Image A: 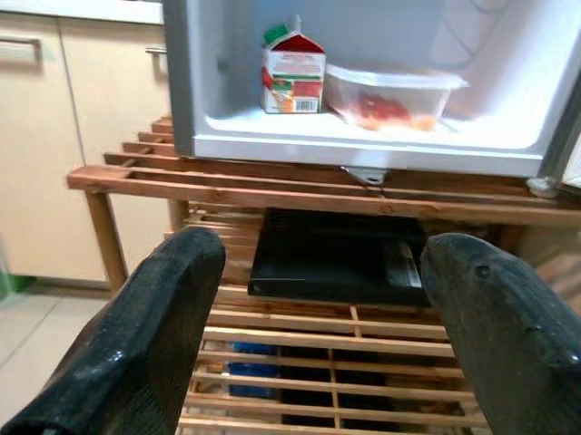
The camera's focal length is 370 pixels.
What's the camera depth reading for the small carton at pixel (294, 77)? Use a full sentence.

The range from the camera to the small carton at pixel (294, 77) is 0.44 meters.

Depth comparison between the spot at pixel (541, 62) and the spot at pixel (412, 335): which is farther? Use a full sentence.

Between the spot at pixel (541, 62) and the spot at pixel (412, 335), the object deeper in the scene is the spot at pixel (412, 335).

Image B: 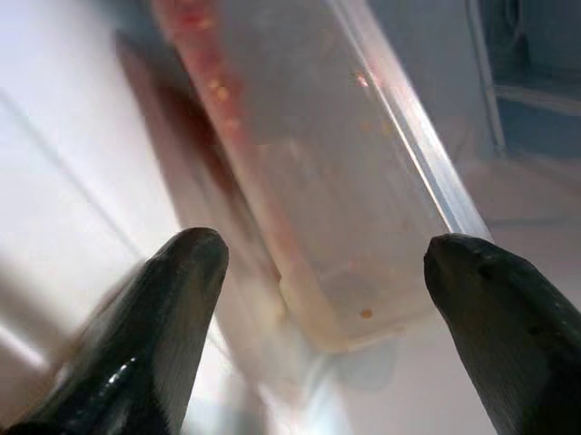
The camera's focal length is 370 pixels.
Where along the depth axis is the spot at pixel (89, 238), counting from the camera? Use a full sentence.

The spot at pixel (89, 238) is at a depth of 0.08 meters.

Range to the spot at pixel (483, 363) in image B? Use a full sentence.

In camera coordinates, the spot at pixel (483, 363) in image B has a depth of 0.08 meters.

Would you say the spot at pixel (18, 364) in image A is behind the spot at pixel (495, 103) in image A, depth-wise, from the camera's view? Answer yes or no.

Yes.

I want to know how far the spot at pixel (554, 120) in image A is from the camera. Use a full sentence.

The spot at pixel (554, 120) in image A sits 0.37 meters from the camera.

